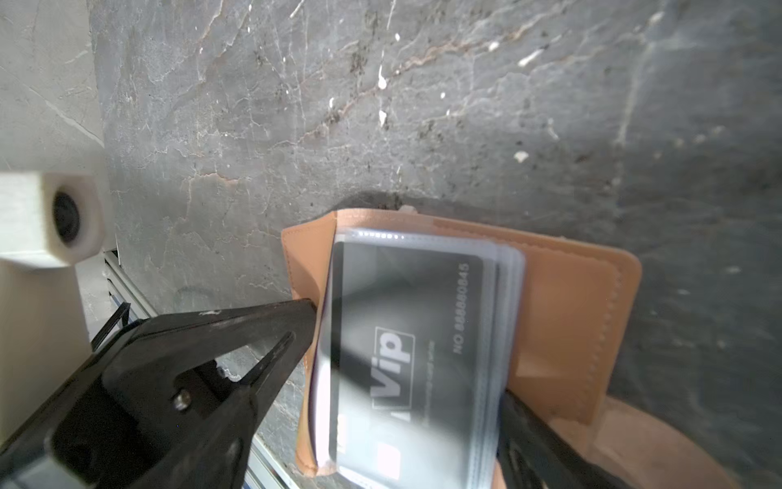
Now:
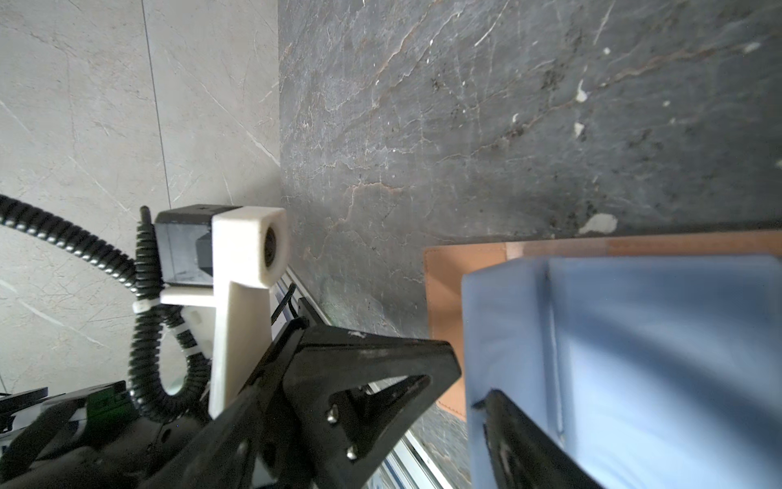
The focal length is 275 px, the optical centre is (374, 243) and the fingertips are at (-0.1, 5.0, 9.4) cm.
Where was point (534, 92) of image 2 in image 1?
[344, 75]
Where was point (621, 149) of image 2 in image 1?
[414, 140]
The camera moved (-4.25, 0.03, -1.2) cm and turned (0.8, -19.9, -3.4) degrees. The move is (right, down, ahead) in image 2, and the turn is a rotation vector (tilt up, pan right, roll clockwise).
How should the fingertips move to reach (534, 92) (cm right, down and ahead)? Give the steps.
In image 1: (344, 75)
Lens distortion: small
Corrected for the turn = (344, 75) rotated by (-0.8, 19.9, 3.4) degrees = (451, 77)
Shift in x = 451 − 534 = -83 px
Pixels from centre = 451 − 374 = 77 px
Depth = (focal length × move right − pixels from centre × move ahead) / shift = (275 × (-4.25) − 77 × (-1.2)) / (-83) = (-1168.75 − (-92.4)) / (-83) = -1076.35 / (-83) = 13.0 cm
Right of the camera ≈ 7.6 cm
Down from the camera ≈ -6.7 cm
From the fingertips = (right, down, depth) − fingertips = (7.6, -6.7, 13.0) − (-0.1, 5.0, 9.4) = (7.7, -11.7, 3.6) cm
Between the fingers? no
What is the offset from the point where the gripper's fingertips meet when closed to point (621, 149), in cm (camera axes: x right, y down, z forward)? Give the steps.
In image 1: (414, 140)
Lens distortion: small
Corrected for the turn = (414, 140) rotated by (-0.8, 19.9, 3.4) degrees = (528, 138)
Shift in x = 528 − 621 = -93 px
Pixels from centre = 528 − 374 = 154 px
Depth = (focal length × move right − pixels from centre × move ahead) / shift = (275 × (-4.25) − 154 × (-1.2)) / (-93) = (-1168.75 − (-184.8)) / (-93) = -983.95 / (-93) = 10.6 cm
Right of the camera ≈ 9.6 cm
Down from the camera ≈ -3.4 cm
From the fingertips = (right, down, depth) − fingertips = (9.6, -3.4, 10.6) − (-0.1, 5.0, 9.4) = (9.7, -8.4, 1.2) cm
Between the fingers? no
